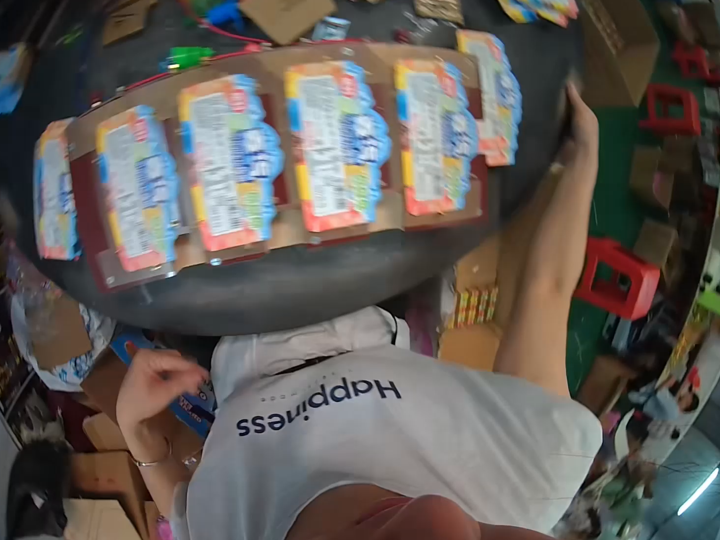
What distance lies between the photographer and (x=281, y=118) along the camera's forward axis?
0.221m

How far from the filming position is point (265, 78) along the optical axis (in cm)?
20.6

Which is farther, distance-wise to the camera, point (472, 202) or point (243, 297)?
point (243, 297)

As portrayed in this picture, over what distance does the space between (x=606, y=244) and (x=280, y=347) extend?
64.05 inches

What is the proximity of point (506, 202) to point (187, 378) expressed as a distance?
0.455 metres

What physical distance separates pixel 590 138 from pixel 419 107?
29.3 centimetres

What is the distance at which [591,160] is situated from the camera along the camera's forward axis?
31.7cm

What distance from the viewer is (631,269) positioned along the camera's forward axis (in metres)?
1.068

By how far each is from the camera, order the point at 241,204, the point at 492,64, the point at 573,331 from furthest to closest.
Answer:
1. the point at 573,331
2. the point at 492,64
3. the point at 241,204

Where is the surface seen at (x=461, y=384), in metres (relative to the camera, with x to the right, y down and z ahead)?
(0.098, 0.111, 0.268)

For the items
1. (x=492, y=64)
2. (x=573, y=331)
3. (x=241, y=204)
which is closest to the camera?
(x=241, y=204)

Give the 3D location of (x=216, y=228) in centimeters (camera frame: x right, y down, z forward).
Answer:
(-12.5, -3.7, 24.1)

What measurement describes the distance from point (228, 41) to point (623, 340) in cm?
283.3

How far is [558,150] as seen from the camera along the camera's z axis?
1.159 ft

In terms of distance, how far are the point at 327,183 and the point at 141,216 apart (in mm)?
175

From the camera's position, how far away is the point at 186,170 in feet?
0.710

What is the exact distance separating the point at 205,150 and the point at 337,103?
0.118 m

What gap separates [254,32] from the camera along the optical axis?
0.220 m

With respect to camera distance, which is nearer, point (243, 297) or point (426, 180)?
point (426, 180)

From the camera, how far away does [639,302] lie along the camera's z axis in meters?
1.052

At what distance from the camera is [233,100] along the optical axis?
205 mm

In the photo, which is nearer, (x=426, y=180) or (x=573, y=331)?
(x=426, y=180)

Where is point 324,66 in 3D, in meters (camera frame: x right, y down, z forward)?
(-0.032, -0.172, 0.213)
